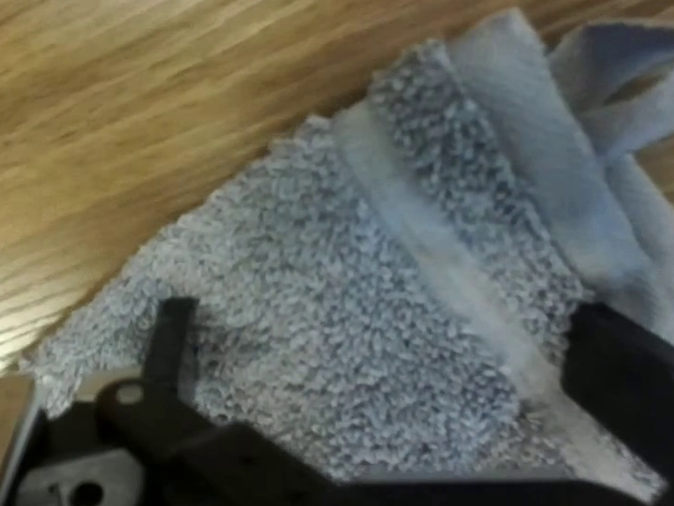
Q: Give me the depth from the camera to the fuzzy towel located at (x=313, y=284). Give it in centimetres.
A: 15.8 centimetres
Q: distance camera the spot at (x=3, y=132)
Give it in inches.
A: 6.4 inches
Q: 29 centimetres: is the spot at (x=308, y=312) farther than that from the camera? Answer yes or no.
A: no
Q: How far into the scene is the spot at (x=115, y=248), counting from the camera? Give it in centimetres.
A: 17.2 centimetres
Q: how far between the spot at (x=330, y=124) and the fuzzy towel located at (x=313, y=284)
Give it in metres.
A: 0.037 metres
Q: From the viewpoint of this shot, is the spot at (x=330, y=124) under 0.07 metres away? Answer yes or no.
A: no
